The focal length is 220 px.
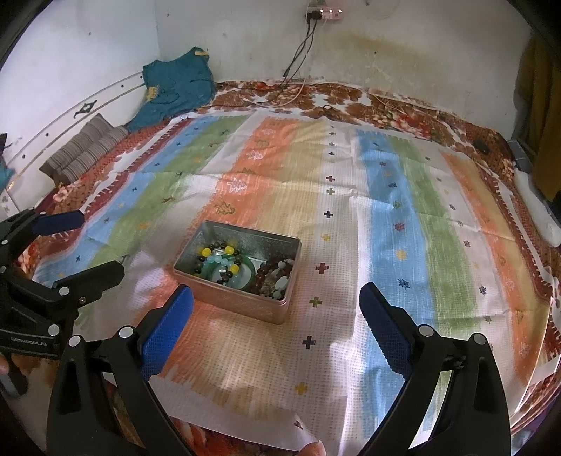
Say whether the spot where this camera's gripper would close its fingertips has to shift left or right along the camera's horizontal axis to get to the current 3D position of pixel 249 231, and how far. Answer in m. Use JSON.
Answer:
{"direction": "left", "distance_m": 0.041}

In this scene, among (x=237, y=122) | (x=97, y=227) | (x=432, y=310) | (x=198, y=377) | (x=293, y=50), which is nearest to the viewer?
(x=198, y=377)

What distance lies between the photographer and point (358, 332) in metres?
0.233

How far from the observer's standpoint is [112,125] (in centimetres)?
71.2

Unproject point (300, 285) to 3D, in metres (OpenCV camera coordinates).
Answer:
(0.028, 0.077, 0.290)

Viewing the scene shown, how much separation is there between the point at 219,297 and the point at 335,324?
14.3cm

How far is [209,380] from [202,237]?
19.1cm

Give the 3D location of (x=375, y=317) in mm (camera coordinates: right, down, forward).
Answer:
(46, 43, 91)

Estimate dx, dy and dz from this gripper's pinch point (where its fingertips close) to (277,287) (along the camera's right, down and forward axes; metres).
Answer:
(-0.005, 0.041, 0.151)

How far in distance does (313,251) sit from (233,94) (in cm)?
88.6

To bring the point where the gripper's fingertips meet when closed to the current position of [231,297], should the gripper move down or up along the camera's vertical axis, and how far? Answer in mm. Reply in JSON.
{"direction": "down", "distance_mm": 40}

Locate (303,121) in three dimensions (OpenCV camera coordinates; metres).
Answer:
(0.080, -0.366, 0.663)

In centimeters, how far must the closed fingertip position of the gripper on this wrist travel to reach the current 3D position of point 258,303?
10.1

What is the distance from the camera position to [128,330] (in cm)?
6.4

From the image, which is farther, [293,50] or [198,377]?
[293,50]

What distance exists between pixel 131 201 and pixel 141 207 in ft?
0.175

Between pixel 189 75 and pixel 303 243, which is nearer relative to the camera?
pixel 303 243

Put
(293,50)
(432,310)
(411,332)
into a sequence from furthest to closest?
(293,50), (432,310), (411,332)

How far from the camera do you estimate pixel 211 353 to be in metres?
0.213

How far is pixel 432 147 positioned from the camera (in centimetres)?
60.8

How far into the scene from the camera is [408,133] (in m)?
0.660

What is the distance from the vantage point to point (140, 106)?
2.755ft

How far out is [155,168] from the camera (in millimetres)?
498

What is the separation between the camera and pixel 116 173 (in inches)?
19.99

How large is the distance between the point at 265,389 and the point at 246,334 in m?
0.074

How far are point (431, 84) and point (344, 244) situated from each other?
100.6 centimetres

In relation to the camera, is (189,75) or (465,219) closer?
(465,219)
